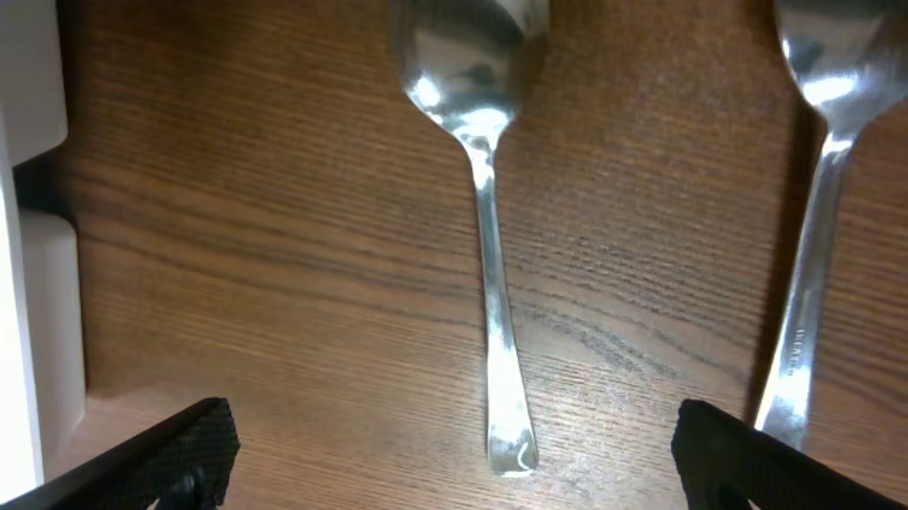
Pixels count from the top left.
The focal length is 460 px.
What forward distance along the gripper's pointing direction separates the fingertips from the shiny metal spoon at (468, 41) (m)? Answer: 0.067 meters
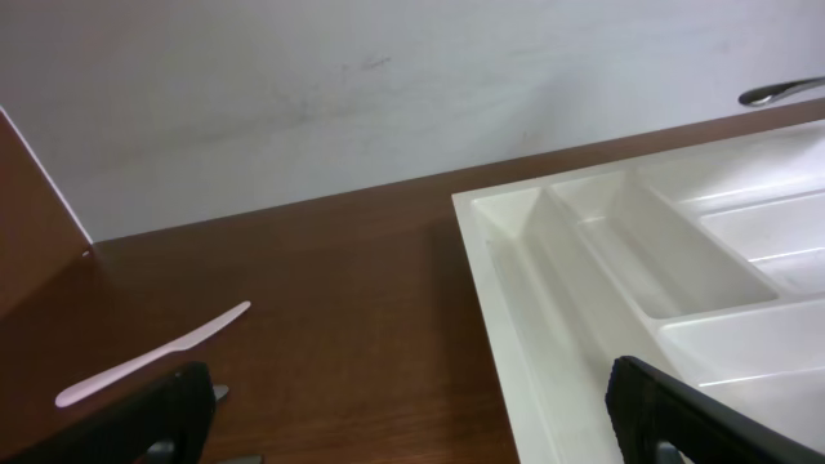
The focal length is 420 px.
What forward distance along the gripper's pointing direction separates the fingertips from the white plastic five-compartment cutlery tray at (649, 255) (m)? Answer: 0.248 meters
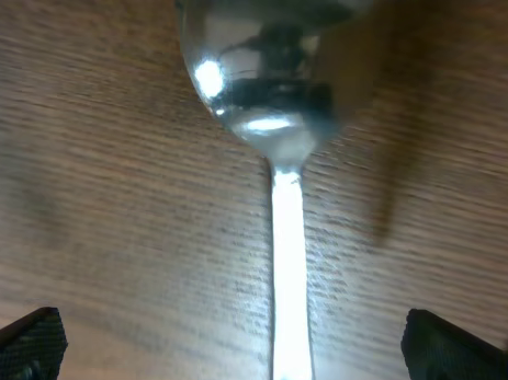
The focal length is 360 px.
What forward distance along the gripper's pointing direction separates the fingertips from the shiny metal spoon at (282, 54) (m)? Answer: 0.006 meters
